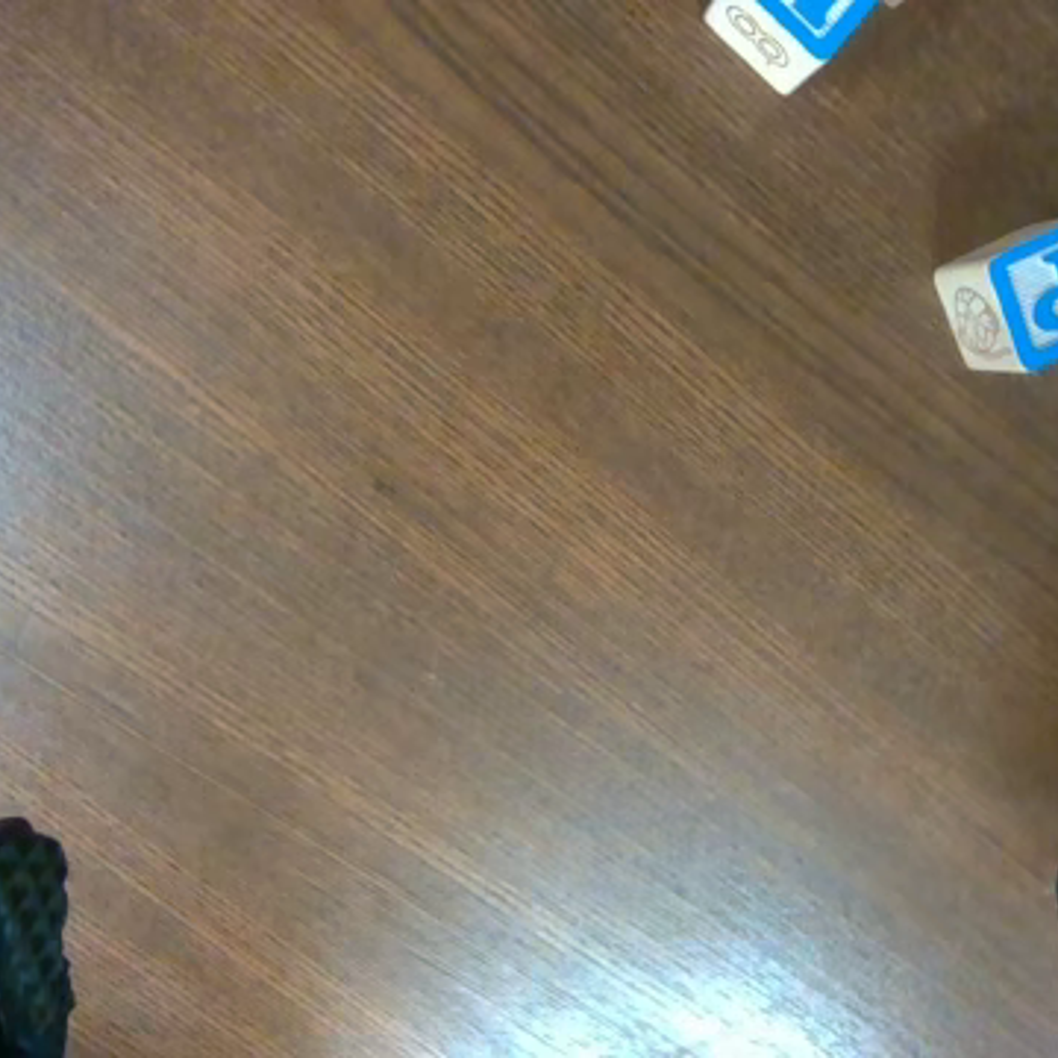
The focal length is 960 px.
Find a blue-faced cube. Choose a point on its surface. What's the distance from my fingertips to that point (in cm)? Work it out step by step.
Where the fingertips would meet: pixel (521, 868), depth ≈ 9.5 cm
Blue-faced cube: pixel (1033, 295), depth ≈ 22.9 cm
Ahead = object depth − fingertip depth = 22.9 − 9.5 = 13.4 cm
Right of the fingertips ≈ 12.2 cm
Down from the fingertips ≈ -9.0 cm
Straight-line distance = √(ahead² + right² + down²) = √(13.4² + 12.2² + (-9.0)²) = 20.2 cm
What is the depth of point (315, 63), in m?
0.244
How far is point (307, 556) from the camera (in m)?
0.267
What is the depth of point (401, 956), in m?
0.291
